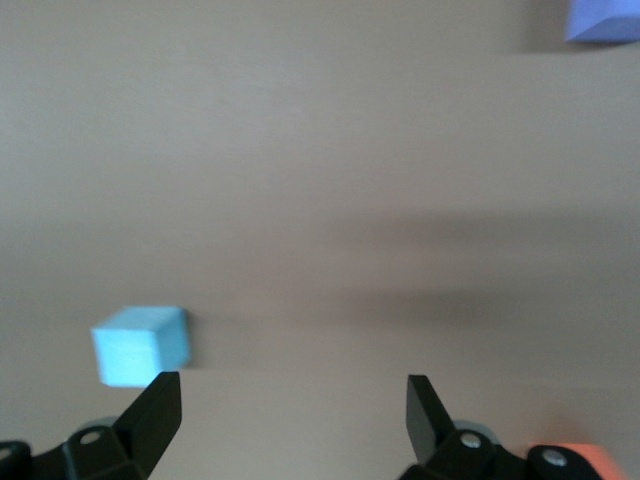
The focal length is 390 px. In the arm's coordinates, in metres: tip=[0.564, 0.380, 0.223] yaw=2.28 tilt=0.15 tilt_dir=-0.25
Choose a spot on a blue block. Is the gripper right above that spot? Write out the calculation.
Blue block: pixel (141, 342)
Going straight down, the gripper lands at: (336, 256)
Gap right in the image ≈ -0.179 m
Gap up in the image ≈ -0.072 m
Image right, in the arm's axes = (cos(yaw), sin(yaw)) = (cos(2.28), sin(2.28)) = (-0.651, 0.759)
Image up, in the arm's axes = (-sin(yaw), cos(yaw)) = (-0.759, -0.651)
Move = gap right × image right + gap up × image up = -0.179 × (-0.651, 0.759) + (-0.072) × (-0.759, -0.651) = (0.171, -0.089) m
Goal = tip + move = (0.564, 0.380) + (0.171, -0.089) = (0.735, 0.291) m
Distance to move = √(0.171² + (-0.089)²) = 0.193 m
Lined up (within 0.02 m)? 0.193 ≥ 0.02, so no
